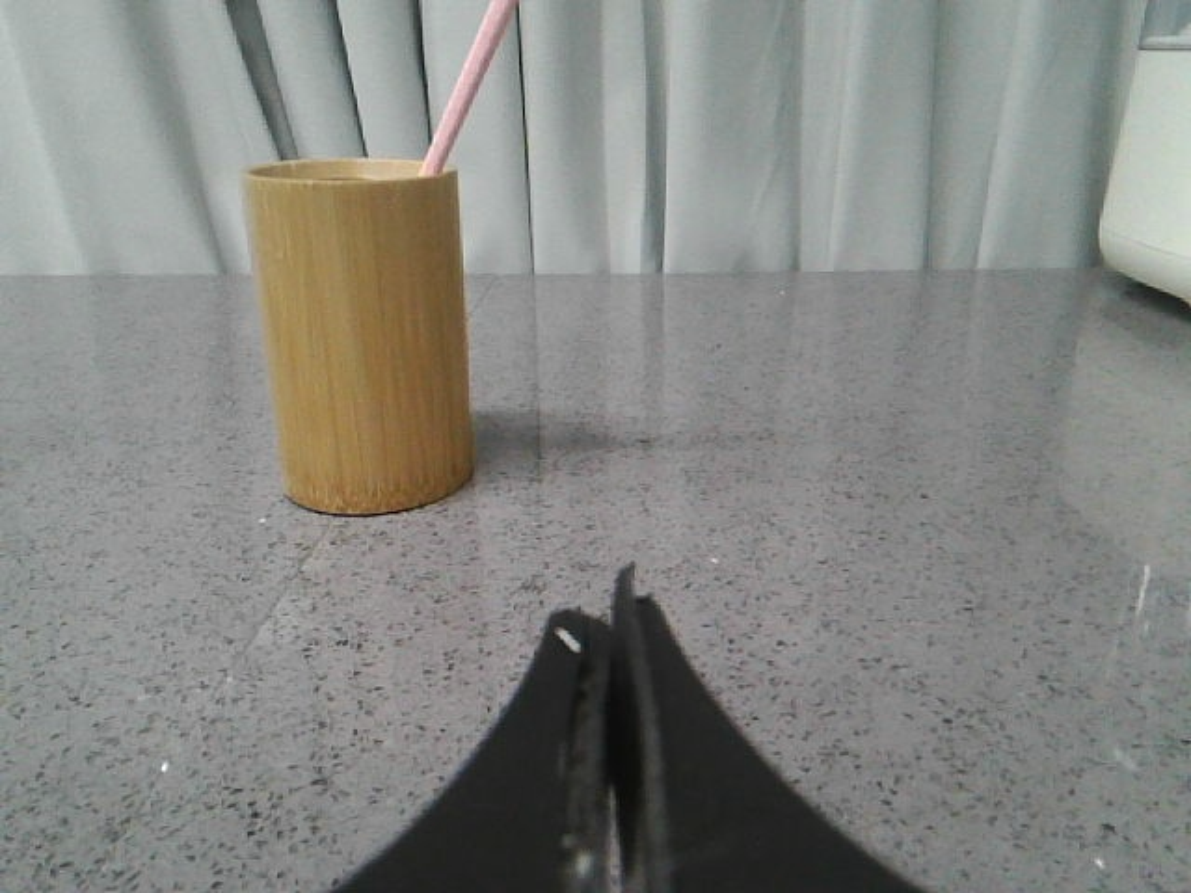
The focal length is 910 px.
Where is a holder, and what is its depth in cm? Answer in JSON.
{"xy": [365, 332], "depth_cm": 33.7}
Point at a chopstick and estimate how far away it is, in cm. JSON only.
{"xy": [469, 82], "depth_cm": 32.8}
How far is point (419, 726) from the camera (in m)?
0.251
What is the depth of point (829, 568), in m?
0.323
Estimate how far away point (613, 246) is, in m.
0.766
